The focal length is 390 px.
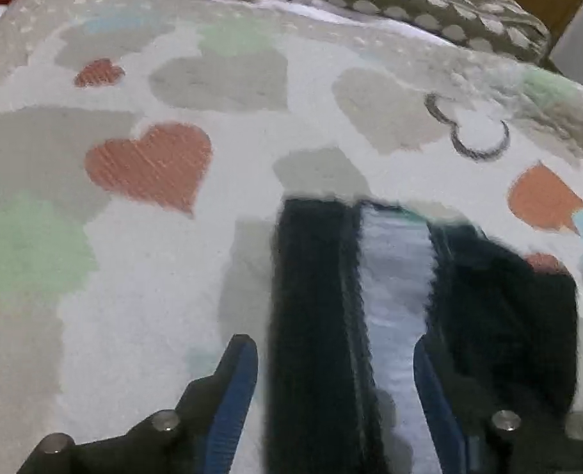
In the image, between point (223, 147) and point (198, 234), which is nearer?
point (198, 234)

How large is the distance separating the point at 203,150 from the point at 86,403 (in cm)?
18.5

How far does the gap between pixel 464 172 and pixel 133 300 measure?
0.953ft

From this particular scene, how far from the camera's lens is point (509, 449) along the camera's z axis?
0.06m

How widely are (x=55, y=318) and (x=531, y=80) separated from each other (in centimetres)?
54.4

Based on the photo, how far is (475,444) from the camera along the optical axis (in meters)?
0.07

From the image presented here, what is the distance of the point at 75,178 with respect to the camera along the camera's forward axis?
0.23m

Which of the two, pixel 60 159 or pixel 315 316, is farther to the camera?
pixel 60 159

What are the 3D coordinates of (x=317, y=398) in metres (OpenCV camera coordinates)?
(0.009, 0.066, 0.151)

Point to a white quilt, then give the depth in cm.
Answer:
[39,323], 17.3 cm

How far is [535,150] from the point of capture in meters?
0.38

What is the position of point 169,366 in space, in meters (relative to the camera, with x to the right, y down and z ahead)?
(-0.061, 0.063, 0.179)

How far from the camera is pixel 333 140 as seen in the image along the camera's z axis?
31.1 cm

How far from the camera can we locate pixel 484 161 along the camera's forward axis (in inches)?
13.62

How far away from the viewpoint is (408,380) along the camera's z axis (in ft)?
0.50

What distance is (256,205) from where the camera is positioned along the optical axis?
253 millimetres

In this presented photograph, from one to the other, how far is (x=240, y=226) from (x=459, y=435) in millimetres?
188
